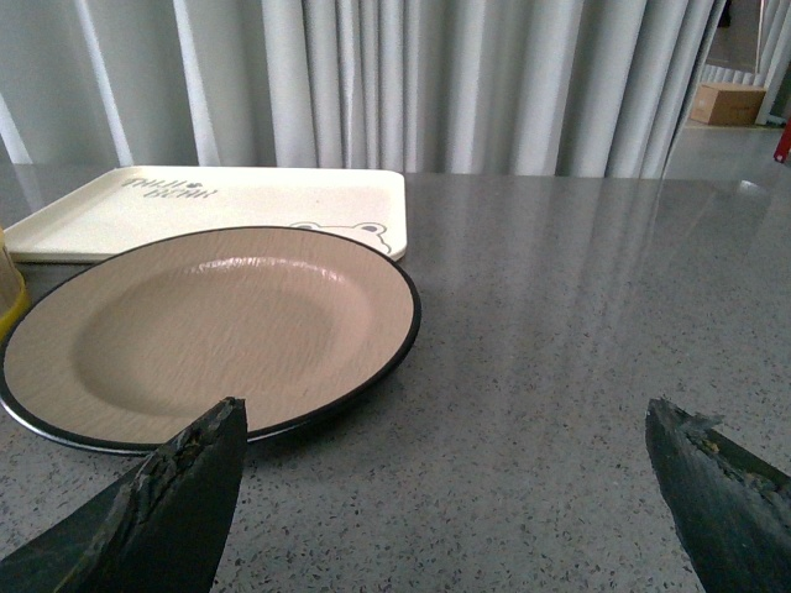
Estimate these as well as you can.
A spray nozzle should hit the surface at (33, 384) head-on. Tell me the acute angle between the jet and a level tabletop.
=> Around 68 deg
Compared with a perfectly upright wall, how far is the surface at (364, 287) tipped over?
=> Around 53 deg
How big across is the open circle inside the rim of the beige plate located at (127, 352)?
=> Around 20.1 cm
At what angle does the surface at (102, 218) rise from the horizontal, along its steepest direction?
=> Around 0 deg
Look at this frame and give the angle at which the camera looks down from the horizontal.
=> Around 29 deg
